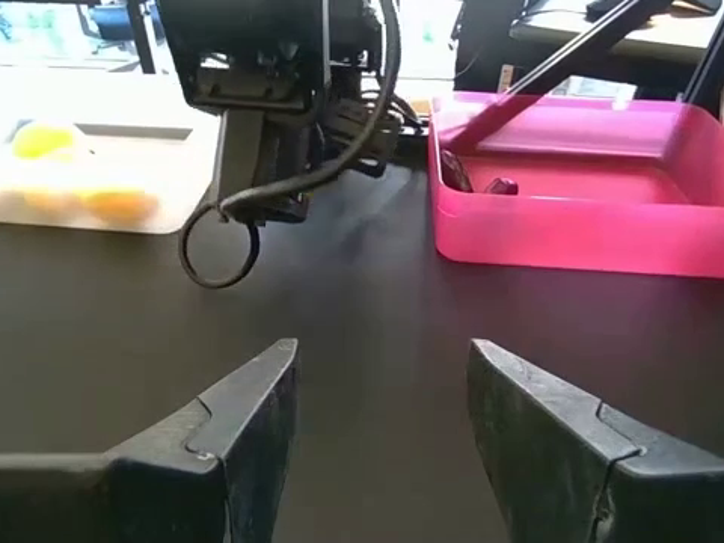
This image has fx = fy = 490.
fingers to the pink basket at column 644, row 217 how far
Answer in centimeters. Answer in a sentence.
Answer:
From the end effector fingertips to the pink basket it is 30.2 cm.
